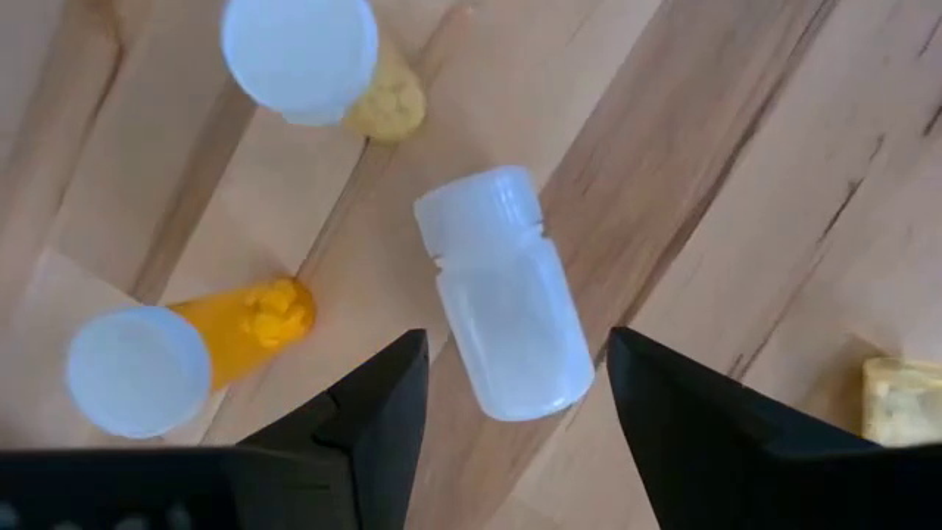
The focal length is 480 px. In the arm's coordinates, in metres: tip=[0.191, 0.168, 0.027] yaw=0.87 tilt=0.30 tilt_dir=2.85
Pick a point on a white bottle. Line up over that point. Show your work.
White bottle: pixel (507, 295)
Spot straight below the gripper: (526, 347)
Gap right in the image ≈ -0.004 m
Gap up in the image ≈ 0.012 m
Image right, in the arm's axes = (cos(yaw), sin(yaw)) = (cos(0.87), sin(0.87)) = (0.645, 0.764)
Image up, in the arm's axes = (-sin(yaw), cos(yaw)) = (-0.764, 0.645)
Move = gap right × image right + gap up × image up = -0.004 × (0.645, 0.764) + 0.012 × (-0.764, 0.645) = (-0.012, 0.005) m
Goal = tip + move = (0.191, 0.168) + (-0.012, 0.005) = (0.179, 0.173) m
Distance to move = √((-0.012)² + 0.005²) = 0.013 m
Lined up to begin with (within 0.02 m)? 0.013 < 0.02, so yes
